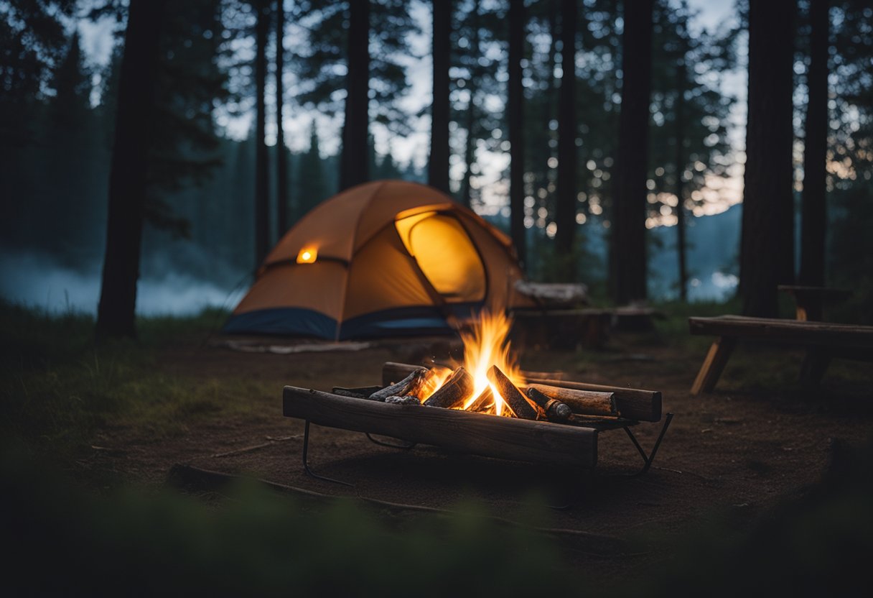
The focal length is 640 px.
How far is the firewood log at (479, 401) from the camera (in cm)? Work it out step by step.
Endpoints: (465, 410), (489, 387)
Actual size ≈ 21.0 cm
Apparent size = √((489 − 465)² + (410 − 387)²) = 33 px
Depth = focal length × actual size / apparent size = 640 × 21.0 / 33 = 407.3 cm
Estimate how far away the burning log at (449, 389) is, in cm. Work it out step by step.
Endpoints: (425, 405), (463, 367)
Actual size ≈ 33.0 cm
Apparent size = √((463 − 425)² + (405 − 367)²) = 54 px
Depth = focal length × actual size / apparent size = 640 × 33.0 / 54 = 391.1 cm
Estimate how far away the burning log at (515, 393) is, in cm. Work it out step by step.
Endpoints: (488, 370), (537, 420)
Actual size ≈ 41.2 cm
Apparent size = √((537 − 488)² + (420 − 370)²) = 70 px
Depth = focal length × actual size / apparent size = 640 × 41.2 / 70 = 376.7 cm
